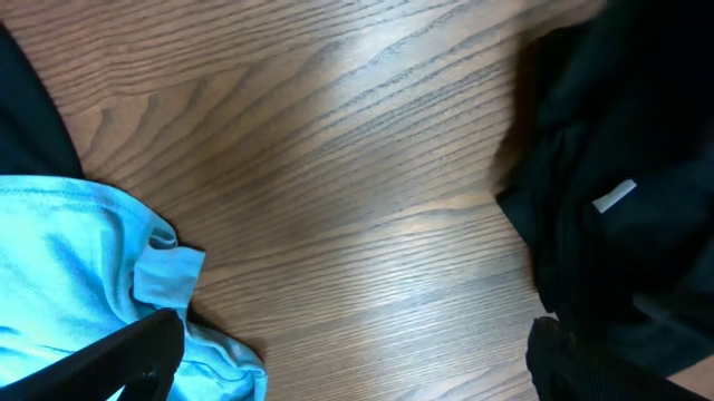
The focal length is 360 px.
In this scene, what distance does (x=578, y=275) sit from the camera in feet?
0.775

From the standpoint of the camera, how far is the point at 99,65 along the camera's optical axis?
0.213m

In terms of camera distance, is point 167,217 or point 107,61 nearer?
point 107,61

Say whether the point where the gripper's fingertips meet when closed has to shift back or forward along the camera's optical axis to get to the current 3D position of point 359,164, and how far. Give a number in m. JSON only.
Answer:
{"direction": "forward", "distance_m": 0.150}

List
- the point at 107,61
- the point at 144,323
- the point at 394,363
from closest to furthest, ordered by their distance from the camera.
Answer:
1. the point at 144,323
2. the point at 107,61
3. the point at 394,363

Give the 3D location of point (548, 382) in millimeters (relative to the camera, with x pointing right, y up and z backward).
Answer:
(45, -43, -86)

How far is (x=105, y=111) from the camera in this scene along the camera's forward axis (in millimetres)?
221

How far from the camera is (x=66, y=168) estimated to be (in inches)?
8.68

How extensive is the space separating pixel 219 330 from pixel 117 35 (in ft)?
0.691

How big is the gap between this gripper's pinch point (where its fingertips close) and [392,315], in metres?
0.201

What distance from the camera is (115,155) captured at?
23.0 centimetres

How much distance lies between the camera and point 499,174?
10.04 inches

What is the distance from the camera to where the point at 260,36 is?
0.215 meters

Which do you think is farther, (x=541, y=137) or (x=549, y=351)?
(x=541, y=137)

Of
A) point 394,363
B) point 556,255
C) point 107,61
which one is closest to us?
point 107,61

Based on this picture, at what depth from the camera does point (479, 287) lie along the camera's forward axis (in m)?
0.285

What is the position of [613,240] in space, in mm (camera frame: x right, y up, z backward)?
(159, -24, -224)

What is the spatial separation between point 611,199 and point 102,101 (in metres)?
0.315

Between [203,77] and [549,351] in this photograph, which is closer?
[549,351]

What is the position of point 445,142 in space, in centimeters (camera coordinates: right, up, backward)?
(5.9, 4.0, -24.5)

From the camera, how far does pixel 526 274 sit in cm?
28.4

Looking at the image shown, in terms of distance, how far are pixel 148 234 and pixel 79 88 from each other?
9.8 centimetres

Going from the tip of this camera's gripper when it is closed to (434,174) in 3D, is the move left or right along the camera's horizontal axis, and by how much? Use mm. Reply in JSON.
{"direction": "right", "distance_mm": 54}

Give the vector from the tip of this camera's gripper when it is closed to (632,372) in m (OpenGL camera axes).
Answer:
(0.050, 0.003, 0.031)

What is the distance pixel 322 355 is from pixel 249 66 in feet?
0.735

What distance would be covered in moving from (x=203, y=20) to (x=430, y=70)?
0.139m

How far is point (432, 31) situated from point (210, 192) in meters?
0.176
